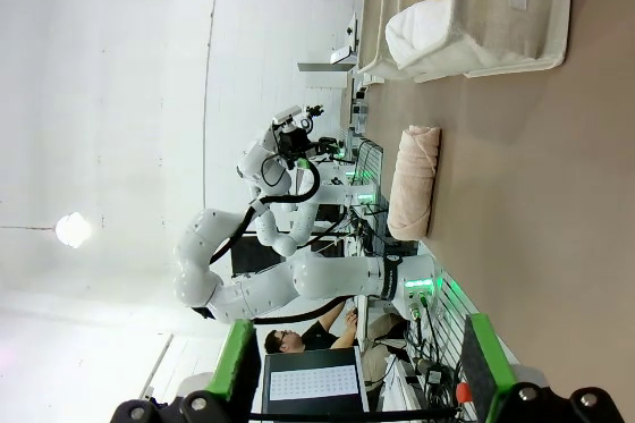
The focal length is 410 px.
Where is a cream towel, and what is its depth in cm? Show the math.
Position in the image: (413, 180)
Endpoints: (405, 239), (421, 127)
Span in the image = √((421 − 405)² + (239 − 127)²) = 113 px
Real span ≈ 21.0 cm
Distance from the camera = focal length × real span / span in the image = 410 × 21.0 / 113 = 76.2 cm
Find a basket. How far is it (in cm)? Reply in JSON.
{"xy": [489, 18], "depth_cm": 33.6}
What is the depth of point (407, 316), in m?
1.196
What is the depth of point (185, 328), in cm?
395.3
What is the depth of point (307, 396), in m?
1.328
